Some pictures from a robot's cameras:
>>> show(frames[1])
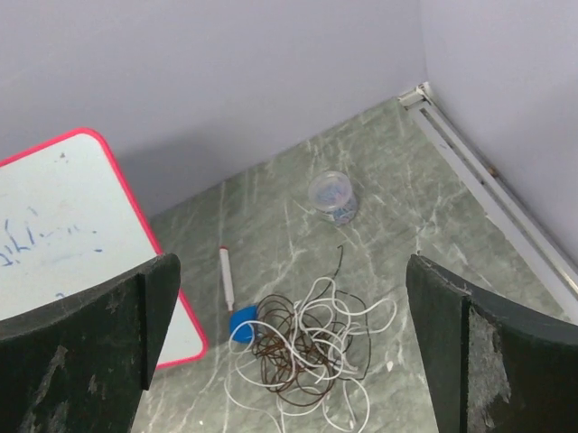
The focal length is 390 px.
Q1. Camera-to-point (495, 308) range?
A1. Approximately 8.6cm

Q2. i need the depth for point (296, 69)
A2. Approximately 56.6cm

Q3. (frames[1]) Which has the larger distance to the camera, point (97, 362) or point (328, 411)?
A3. Point (328, 411)

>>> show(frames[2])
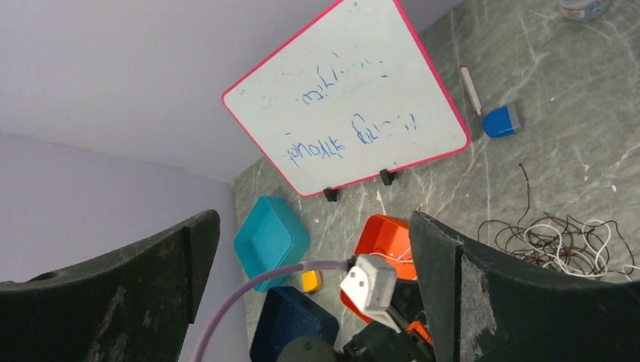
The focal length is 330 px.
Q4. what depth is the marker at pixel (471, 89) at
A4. Approximately 57.4cm

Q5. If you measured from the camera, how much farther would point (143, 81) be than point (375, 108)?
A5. Approximately 12.0cm

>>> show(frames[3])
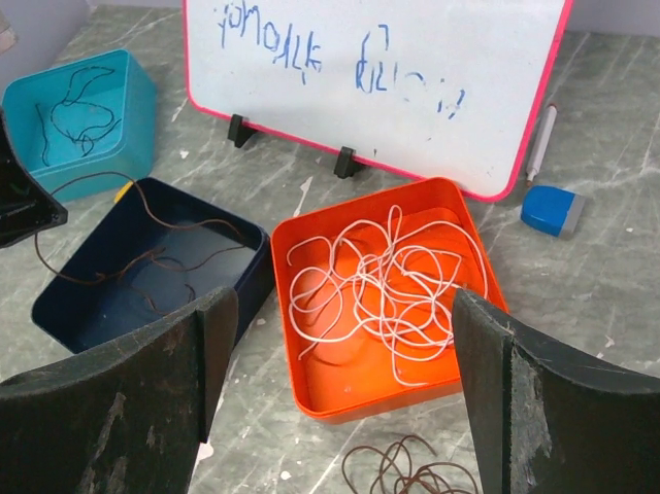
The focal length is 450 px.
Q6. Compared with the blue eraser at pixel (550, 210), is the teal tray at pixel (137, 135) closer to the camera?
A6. No

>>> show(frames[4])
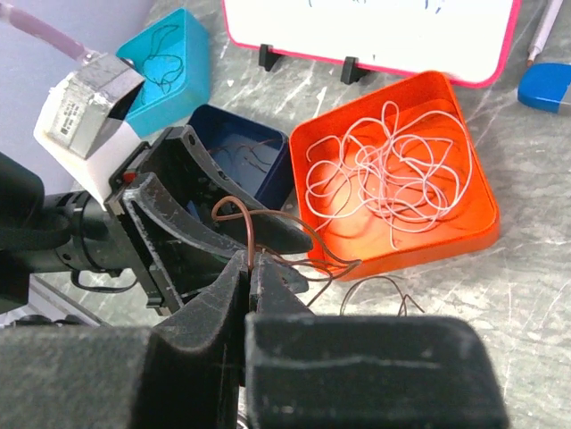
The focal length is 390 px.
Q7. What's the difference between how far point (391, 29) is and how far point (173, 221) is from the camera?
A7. Approximately 22.0cm

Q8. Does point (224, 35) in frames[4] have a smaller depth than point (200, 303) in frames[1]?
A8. No

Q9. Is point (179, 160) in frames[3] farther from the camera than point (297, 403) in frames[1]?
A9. Yes

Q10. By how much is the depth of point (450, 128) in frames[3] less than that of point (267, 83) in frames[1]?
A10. 16.4cm

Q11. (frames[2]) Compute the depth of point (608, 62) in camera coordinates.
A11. Approximately 45.5cm

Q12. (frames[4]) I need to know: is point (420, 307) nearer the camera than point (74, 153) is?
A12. No

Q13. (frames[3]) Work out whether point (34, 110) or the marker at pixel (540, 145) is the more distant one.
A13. Point (34, 110)

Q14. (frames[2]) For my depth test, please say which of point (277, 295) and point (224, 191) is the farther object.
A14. Point (224, 191)

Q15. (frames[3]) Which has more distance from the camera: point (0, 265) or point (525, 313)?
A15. Point (0, 265)

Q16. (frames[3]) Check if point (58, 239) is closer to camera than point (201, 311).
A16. No

